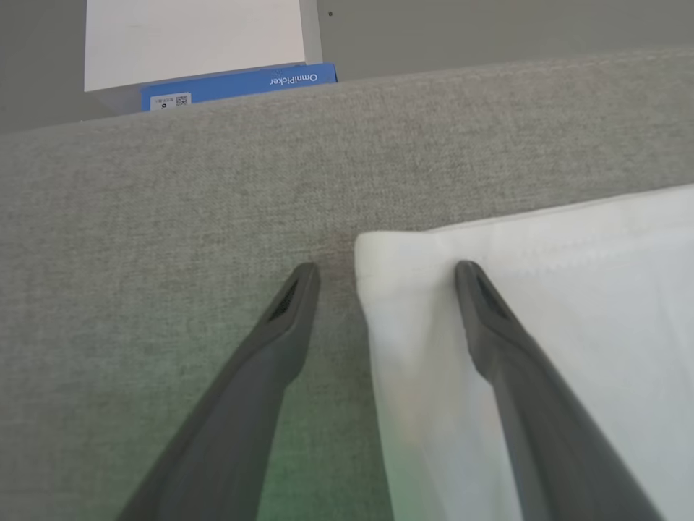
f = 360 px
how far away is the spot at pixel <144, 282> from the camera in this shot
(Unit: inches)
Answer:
around 4.8 inches
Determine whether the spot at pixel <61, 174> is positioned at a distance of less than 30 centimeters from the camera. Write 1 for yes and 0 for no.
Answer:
1
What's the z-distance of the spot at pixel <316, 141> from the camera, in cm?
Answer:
around 12.8 centimeters
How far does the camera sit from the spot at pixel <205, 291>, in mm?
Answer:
around 119 millimeters
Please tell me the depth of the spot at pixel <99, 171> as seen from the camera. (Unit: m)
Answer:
around 0.132 meters
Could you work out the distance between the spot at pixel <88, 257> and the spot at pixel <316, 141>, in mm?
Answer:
around 88 millimeters
